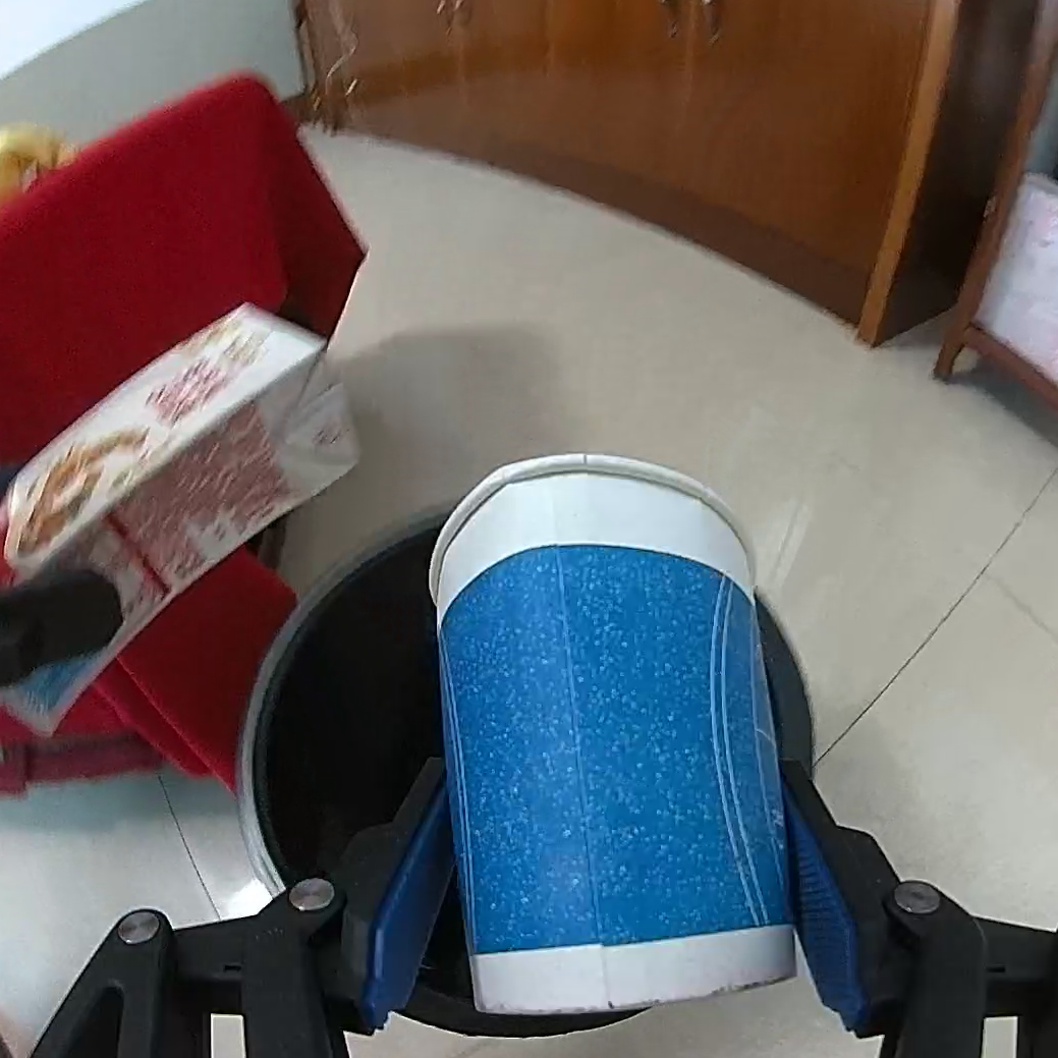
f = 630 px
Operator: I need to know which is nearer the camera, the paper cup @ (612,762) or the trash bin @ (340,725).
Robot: the paper cup
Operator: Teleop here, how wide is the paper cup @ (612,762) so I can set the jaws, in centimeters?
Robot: approx. 5.4 cm
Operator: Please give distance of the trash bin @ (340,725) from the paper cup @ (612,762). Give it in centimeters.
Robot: approx. 26.2 cm
